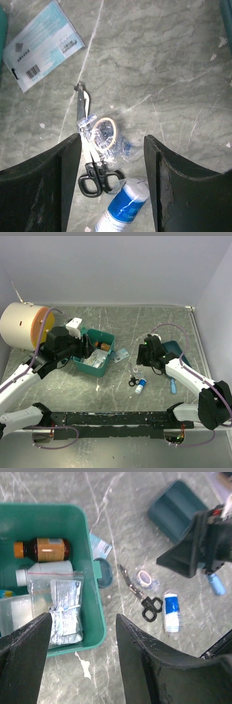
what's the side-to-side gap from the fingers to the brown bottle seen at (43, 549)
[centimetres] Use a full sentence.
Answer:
The arm's lateral step to align the jaws with the brown bottle seen at (43, 549) is 8.9 centimetres left.
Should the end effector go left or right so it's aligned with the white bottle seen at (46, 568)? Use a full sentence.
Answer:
For alignment with the white bottle seen at (46, 568), the direction of travel is left.
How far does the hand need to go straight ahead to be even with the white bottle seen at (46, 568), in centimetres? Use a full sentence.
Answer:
The approach-axis offset between the TCP and the white bottle seen at (46, 568) is 17.7 centimetres.
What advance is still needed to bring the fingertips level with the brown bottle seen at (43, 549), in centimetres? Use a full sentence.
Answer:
The remaining forward travel before the fingers are even with the brown bottle seen at (43, 549) is 20.7 centimetres.
